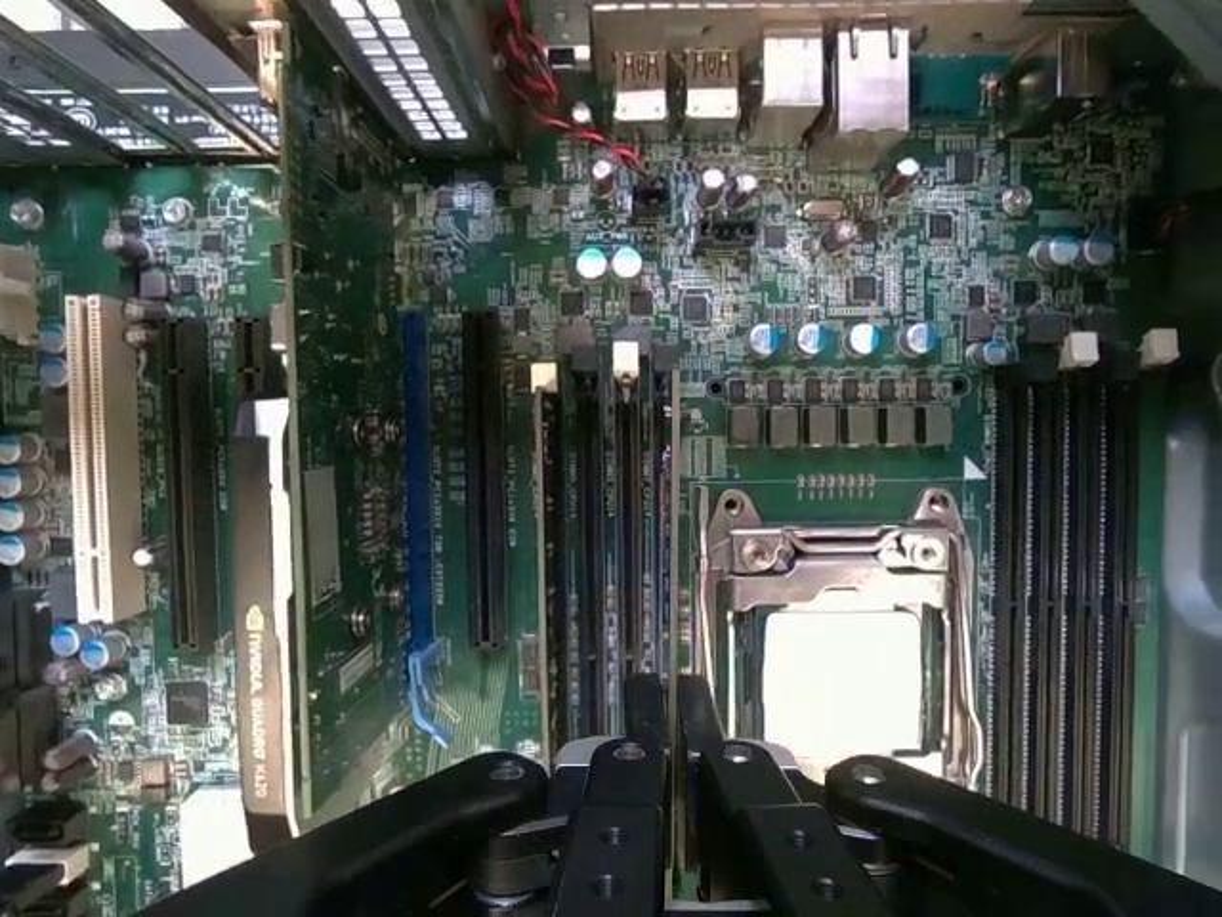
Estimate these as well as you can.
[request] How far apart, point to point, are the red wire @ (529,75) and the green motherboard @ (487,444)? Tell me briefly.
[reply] I'd say 9.3 cm.
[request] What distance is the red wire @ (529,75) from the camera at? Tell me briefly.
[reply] 18.1 cm.
